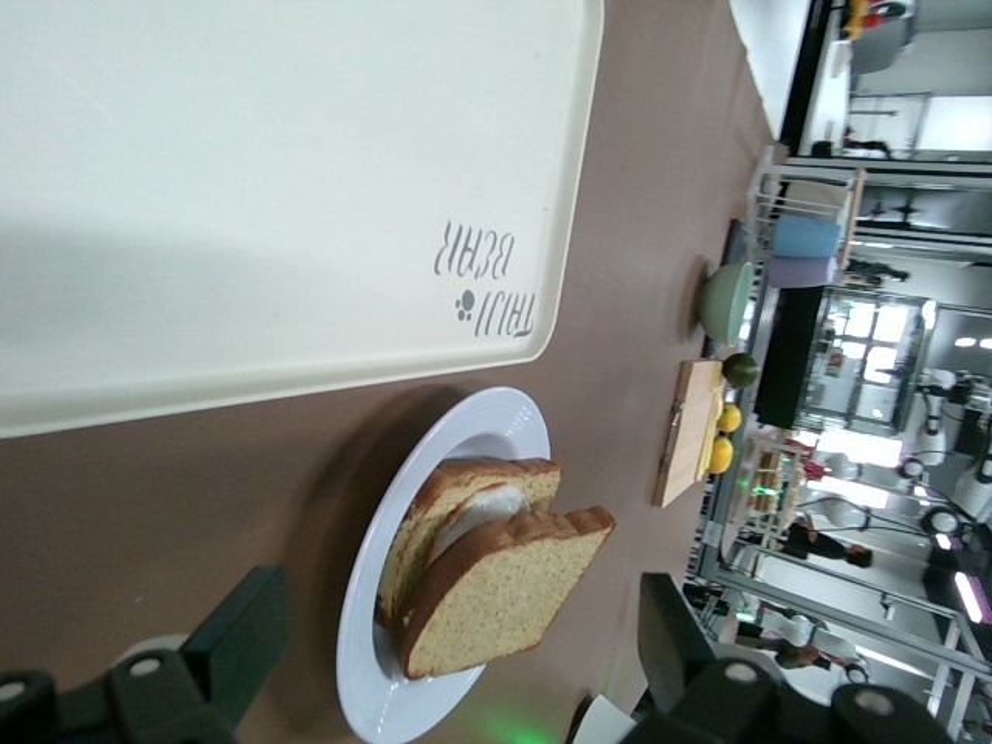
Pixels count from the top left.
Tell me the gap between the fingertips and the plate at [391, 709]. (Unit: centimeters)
22.1cm
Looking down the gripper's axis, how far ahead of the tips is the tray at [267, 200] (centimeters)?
7.7cm
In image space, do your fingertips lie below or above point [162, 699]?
above
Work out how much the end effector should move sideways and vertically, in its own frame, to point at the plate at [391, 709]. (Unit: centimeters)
left: 5.2cm, down: 14.0cm
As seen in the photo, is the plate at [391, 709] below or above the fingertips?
below
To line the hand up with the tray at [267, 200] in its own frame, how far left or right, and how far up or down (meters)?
left: 0.080m, up: 0.124m
